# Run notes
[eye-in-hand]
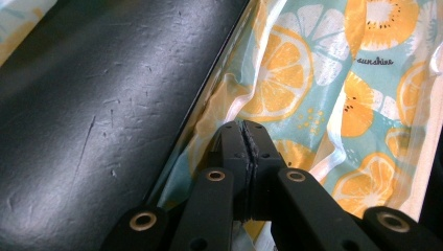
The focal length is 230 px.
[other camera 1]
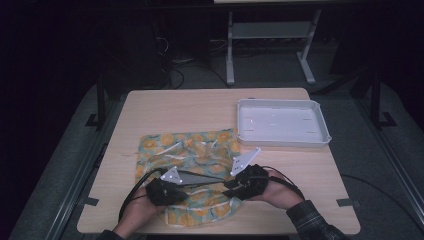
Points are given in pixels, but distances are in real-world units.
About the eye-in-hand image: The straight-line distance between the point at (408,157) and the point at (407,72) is 5.1 cm.
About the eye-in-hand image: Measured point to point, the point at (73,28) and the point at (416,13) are 20.5 cm apart.
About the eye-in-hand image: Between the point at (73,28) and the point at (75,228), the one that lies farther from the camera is the point at (73,28).
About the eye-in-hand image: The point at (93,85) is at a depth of 11.2 cm.
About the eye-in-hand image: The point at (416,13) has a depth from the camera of 14.4 cm.
